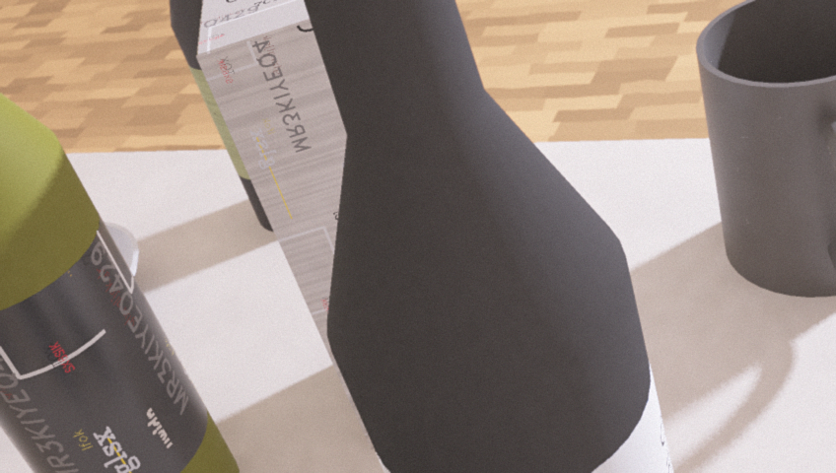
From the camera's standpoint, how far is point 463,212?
0.230 m

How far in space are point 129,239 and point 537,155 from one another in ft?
1.491

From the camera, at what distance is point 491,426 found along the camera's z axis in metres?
0.243

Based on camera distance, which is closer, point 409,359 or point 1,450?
point 409,359

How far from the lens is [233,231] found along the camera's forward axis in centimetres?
68.4

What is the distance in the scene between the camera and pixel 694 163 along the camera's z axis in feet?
1.985

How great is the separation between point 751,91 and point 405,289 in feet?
0.855

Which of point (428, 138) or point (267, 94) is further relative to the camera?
point (267, 94)

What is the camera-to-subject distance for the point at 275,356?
22.54 inches

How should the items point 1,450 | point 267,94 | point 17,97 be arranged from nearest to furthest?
point 267,94, point 1,450, point 17,97

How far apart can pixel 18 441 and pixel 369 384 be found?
0.807 feet

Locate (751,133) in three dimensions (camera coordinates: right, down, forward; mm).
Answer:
(140, -43, 458)

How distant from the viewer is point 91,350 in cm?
41.7

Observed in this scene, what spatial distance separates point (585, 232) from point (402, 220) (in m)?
0.044

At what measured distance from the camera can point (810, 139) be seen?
1.465 feet

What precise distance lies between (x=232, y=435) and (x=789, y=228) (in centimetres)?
27.8

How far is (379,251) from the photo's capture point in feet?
0.778

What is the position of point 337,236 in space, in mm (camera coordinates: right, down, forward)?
(-19, 0, 254)

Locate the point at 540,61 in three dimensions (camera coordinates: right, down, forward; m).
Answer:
(0.238, -0.340, 2.117)

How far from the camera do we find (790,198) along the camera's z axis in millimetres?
468

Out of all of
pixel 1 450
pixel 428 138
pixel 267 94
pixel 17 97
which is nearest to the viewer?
pixel 428 138

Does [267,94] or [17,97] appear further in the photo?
[17,97]

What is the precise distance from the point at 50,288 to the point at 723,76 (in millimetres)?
281
